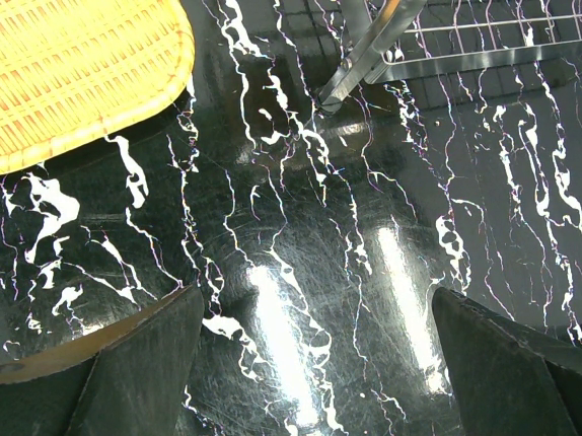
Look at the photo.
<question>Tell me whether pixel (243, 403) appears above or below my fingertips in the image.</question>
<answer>Below</answer>
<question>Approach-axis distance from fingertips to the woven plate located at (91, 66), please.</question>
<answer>18.3 cm</answer>
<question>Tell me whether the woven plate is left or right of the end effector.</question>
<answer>Left</answer>
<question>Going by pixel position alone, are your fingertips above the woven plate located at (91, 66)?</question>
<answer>No</answer>
